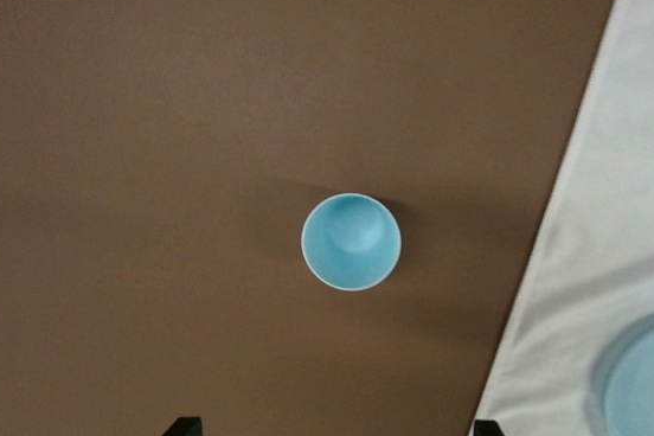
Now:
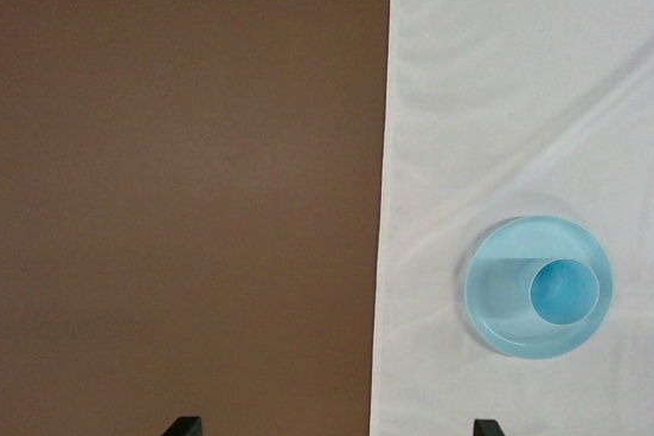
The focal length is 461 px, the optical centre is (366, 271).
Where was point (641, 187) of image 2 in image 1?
out of view
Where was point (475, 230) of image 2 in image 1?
[639, 312]
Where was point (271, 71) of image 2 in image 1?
[431, 43]
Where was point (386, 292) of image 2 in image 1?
[507, 365]
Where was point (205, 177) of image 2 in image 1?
[303, 172]
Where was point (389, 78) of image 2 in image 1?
[591, 91]
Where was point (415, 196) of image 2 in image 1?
[578, 255]
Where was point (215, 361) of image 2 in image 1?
[267, 408]
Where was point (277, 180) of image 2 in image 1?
[403, 198]
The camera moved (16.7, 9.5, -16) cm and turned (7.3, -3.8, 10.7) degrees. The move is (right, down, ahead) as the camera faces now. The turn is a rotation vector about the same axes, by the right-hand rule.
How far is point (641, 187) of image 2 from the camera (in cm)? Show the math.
Match in image 1: out of view, so can't triangulate
Estimated depth ≈ 56.8 cm
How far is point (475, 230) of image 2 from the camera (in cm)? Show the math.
Match in image 1: (639, 312)
Lens distortion: small
Corrected for the turn = (639, 312) rotated by (-7.3, 3.8, -10.7) degrees = (695, 317)
Parallax in x = 695 - 475 = 220 px
Pixels from centre = 695 - 366 = 329 px
Depth = (focal length · move right - pixels from centre · move ahead) / parallax = (461 · 16.7 - 329 · (-16)) / 220 = (7698.7 - (-5264)) / 220 = 12962.7 / 220 = 58.9 cm
